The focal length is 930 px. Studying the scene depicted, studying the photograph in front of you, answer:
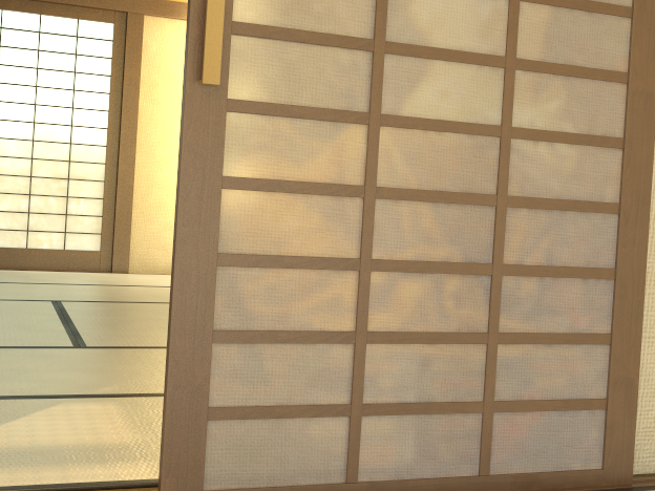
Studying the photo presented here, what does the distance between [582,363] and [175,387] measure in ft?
3.65

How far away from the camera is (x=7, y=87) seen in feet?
25.1

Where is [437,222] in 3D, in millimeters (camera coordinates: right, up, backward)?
(280, 58, -2366)

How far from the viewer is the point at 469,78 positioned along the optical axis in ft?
7.77

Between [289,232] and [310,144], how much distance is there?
0.72ft

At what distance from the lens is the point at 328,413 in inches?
90.3

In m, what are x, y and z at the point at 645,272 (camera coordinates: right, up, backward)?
(0.89, -0.07, -2.58)

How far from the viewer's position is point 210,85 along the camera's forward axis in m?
2.12

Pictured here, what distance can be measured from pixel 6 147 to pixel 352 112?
6076 mm

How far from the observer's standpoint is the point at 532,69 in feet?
7.95

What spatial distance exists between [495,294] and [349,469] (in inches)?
23.0

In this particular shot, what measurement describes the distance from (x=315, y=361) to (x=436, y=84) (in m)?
0.76

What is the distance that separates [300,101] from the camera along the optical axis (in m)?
2.22

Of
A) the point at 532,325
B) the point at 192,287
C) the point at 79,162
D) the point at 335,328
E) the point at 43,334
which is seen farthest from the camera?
the point at 79,162

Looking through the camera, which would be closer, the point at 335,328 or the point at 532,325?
the point at 335,328

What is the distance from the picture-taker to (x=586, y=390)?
2556mm

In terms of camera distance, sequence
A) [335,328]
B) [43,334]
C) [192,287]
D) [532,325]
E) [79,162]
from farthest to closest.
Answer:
[79,162], [43,334], [532,325], [335,328], [192,287]

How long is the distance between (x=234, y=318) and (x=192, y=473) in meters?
0.37

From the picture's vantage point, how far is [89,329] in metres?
4.79

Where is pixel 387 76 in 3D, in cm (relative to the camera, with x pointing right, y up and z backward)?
(15, 42, -229)

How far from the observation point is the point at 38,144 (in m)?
7.76

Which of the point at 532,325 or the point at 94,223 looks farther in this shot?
the point at 94,223
